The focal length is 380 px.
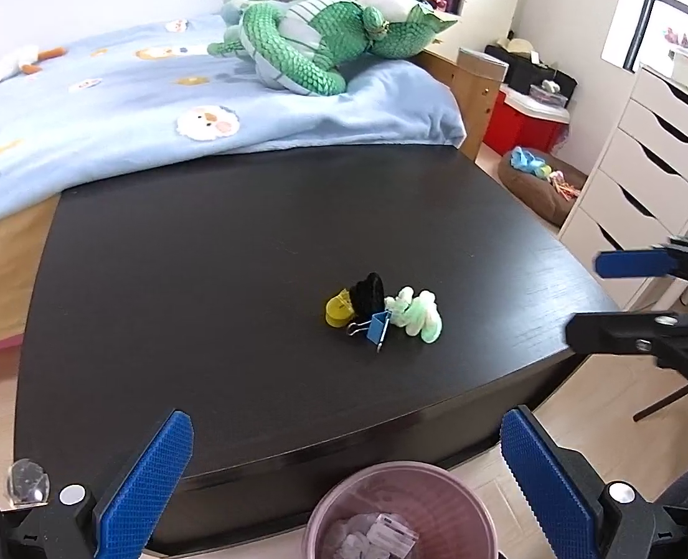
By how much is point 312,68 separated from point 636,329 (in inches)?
21.30

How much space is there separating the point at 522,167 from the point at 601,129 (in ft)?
1.78

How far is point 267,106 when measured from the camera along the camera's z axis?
0.48 meters

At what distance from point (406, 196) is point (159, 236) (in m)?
0.28

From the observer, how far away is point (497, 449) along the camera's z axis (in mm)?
620

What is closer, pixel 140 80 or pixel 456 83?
pixel 456 83

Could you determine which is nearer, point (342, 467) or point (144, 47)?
point (342, 467)

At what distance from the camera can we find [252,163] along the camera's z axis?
46.0cm

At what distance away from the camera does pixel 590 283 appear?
38.5cm

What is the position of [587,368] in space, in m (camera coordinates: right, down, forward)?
(0.599, 0.208, 0.787)

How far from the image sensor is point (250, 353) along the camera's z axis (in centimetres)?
26.3

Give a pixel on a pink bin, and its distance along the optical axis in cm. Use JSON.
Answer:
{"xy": [400, 549], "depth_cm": 43.9}

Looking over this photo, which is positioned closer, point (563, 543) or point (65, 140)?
point (563, 543)

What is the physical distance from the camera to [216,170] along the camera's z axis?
439 millimetres

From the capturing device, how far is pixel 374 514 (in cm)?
47.8

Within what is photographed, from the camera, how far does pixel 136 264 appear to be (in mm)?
310

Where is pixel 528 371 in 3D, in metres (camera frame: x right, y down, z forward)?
(0.162, 0.078, 0.300)

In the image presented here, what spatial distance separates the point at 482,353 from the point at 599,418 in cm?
66.1
